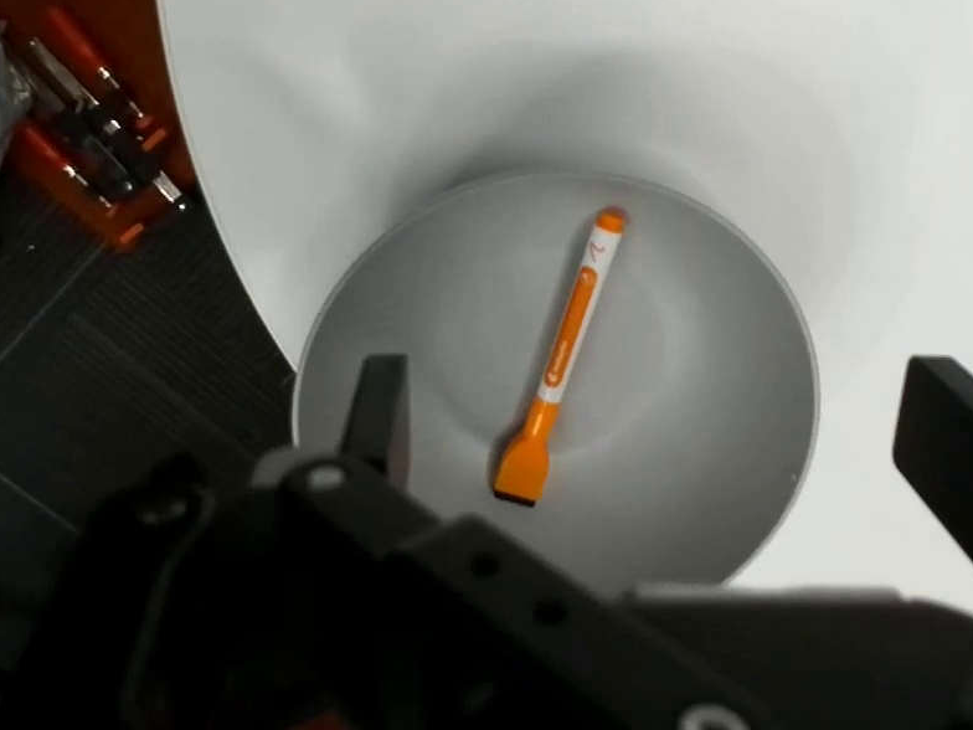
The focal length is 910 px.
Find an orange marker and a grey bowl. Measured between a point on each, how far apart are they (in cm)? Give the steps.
Orange marker: at (525, 464), depth ≈ 35.7 cm
Grey bowl: at (685, 427), depth ≈ 35.0 cm
Gap in the image plane ≈ 6.3 cm
Depth gap = 35.7 - 35.0 = 0.7 cm
Distance = √(gap in the image plane² + depth gap²) = √(6.3² + 0.7²) = 6.3 cm
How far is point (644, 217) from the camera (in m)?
0.316
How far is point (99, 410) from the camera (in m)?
1.182
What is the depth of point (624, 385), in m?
0.358
